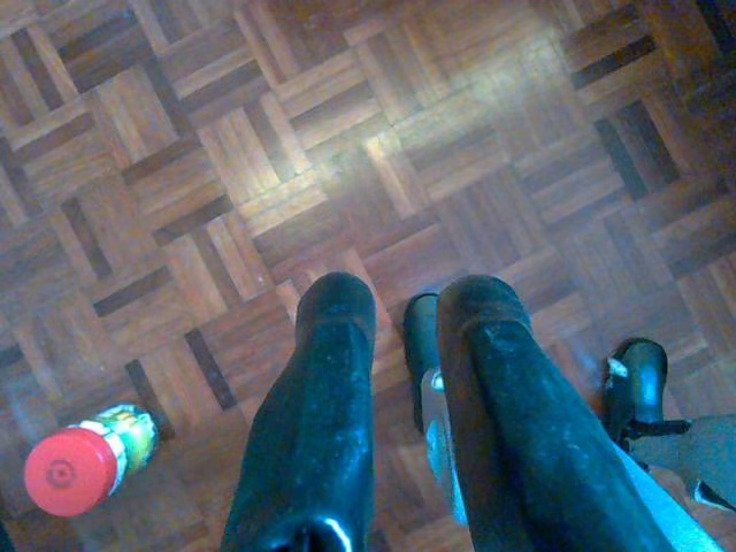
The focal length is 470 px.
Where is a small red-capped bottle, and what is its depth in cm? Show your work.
Location: (81, 464)
Endpoints: (75, 425), (110, 495)
Size in the image = √((110 - 75)² + (495 - 425)²) = 78 px
True size ≈ 9.6 cm
Depth = focal length × true size / size in the image = 470 × 9.6 / 78 = 57.8 cm
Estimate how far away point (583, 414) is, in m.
0.060
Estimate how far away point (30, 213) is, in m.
0.687
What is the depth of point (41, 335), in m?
0.687
